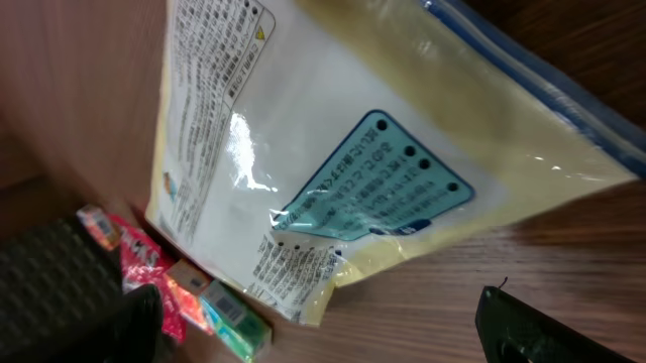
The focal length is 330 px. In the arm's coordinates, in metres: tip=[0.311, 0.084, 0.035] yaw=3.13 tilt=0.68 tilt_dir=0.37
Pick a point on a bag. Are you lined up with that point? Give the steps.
Bag: pixel (373, 134)
Going straight down, the gripper lands at: (370, 241)
Error right in the image ≈ 0.000 m
Error up in the image ≈ 0.046 m
Image right, in the arm's axes = (cos(yaw), sin(yaw)) = (cos(3.13), sin(3.13)) = (-1.000, 0.012)
Image up, in the arm's axes = (-sin(yaw), cos(yaw)) = (-0.012, -1.000)
Move = error right * image right + error up * image up = 0.000 * (-1.000, 0.012) + 0.046 * (-0.012, -1.000) = (-0.001, -0.046) m
New position = tip + move = (0.311, 0.084) + (-0.001, -0.046) = (0.310, 0.038) m
Length of the move = sqrt((-0.001)^2 + (-0.046)^2) = 0.046 m
Lined up (within 0.02 m)? 0.046 >= 0.02, so no
